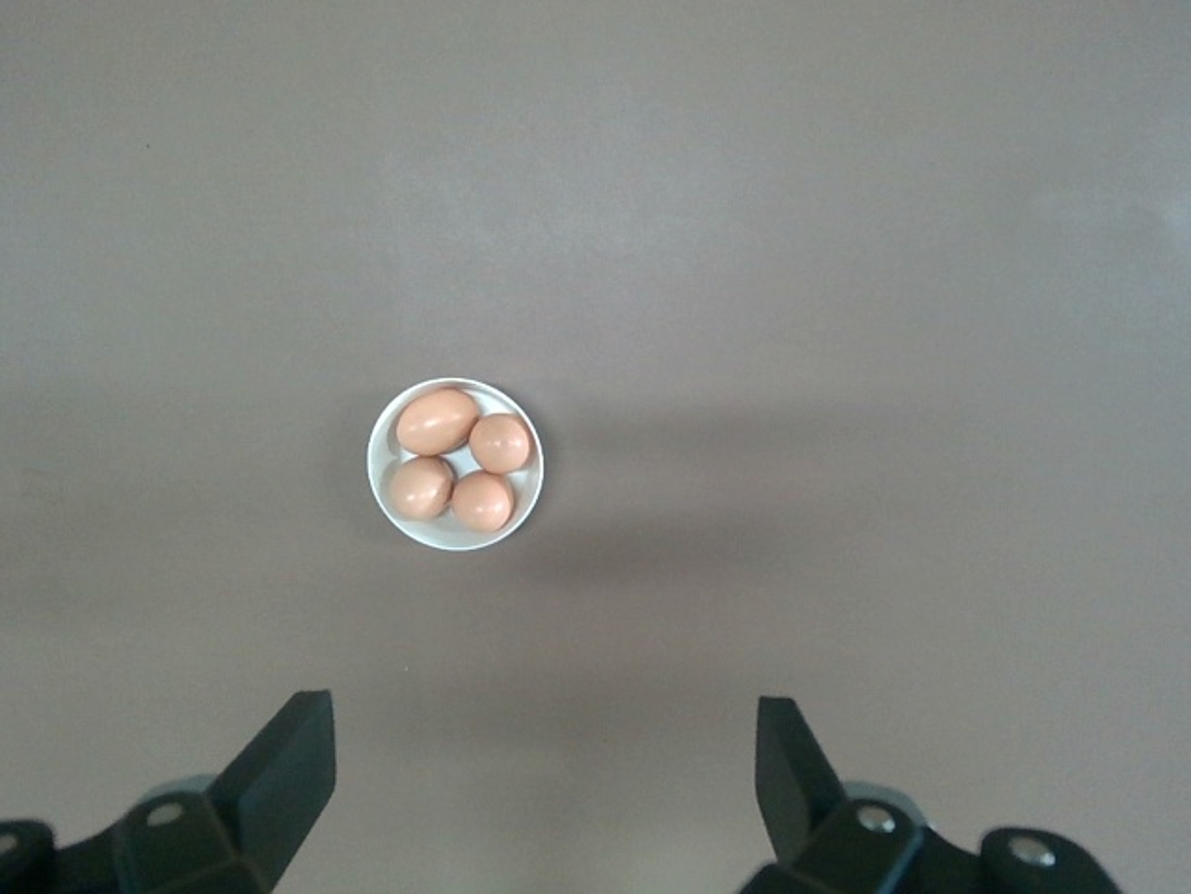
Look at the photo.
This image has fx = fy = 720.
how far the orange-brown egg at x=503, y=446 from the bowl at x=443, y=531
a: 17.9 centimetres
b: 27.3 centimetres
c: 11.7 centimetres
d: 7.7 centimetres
d
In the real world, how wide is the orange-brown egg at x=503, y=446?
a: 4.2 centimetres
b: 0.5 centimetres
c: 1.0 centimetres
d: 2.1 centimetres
a
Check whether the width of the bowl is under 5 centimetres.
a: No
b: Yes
a
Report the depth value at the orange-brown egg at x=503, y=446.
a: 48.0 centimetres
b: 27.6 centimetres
a
